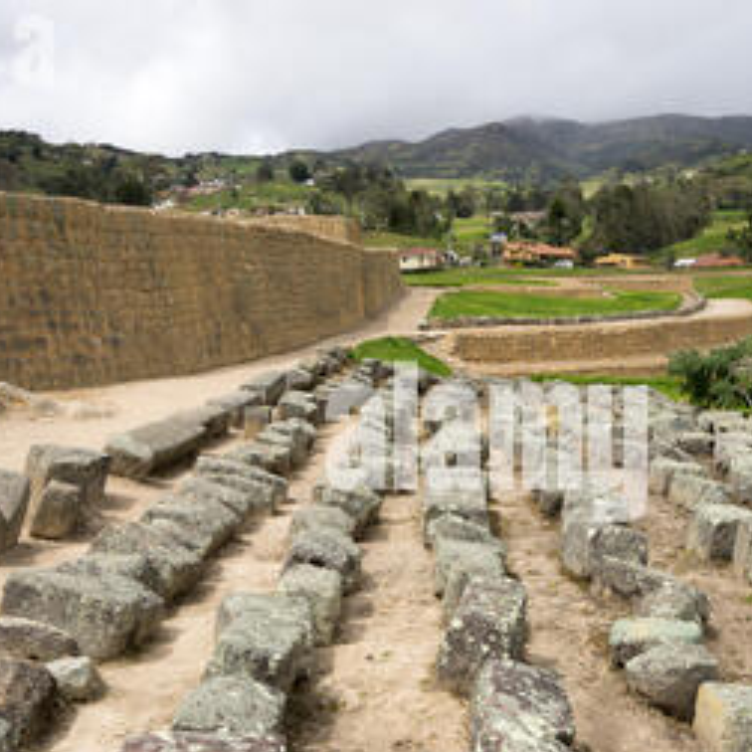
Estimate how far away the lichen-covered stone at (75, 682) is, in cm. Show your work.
Edge pixels: (44, 665), (105, 691)
True span: about 33.3 cm
Apparent span = sqrt((105 - 44)^2 + (691 - 665)^2) = 66 px
Focal length: about 920 px
Depth = focal length * true span / apparent span = 920 * 33.3 / 66 = 464.2 cm
